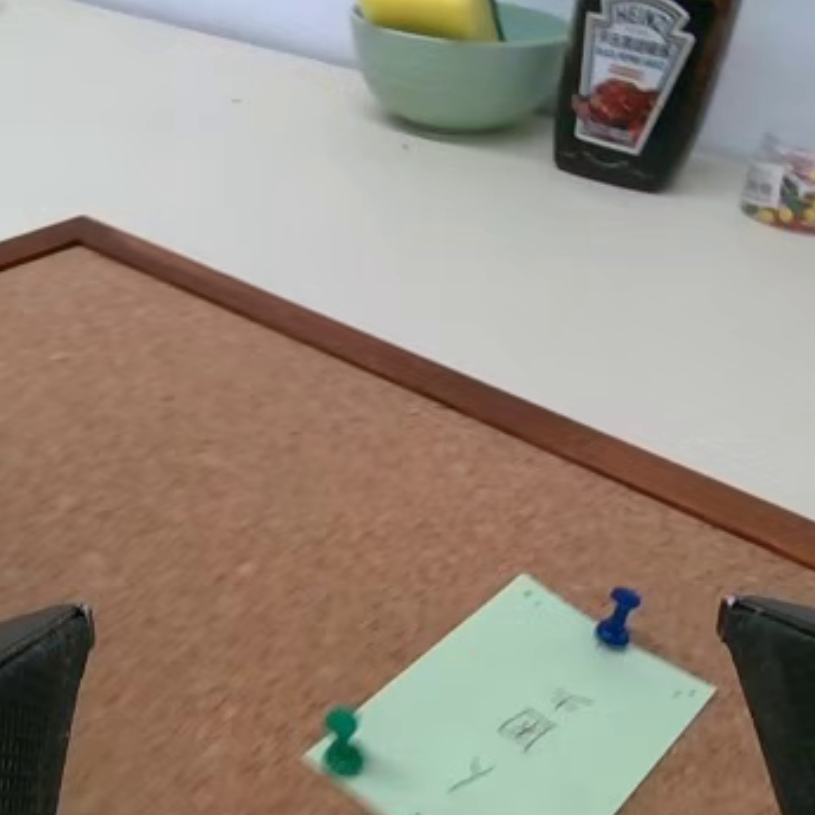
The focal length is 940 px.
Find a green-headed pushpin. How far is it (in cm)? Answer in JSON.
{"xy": [343, 759], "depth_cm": 17.8}
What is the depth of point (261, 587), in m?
0.218
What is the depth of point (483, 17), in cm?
49.7
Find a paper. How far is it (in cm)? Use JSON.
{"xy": [523, 731], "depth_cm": 18.9}
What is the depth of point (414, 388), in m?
0.291
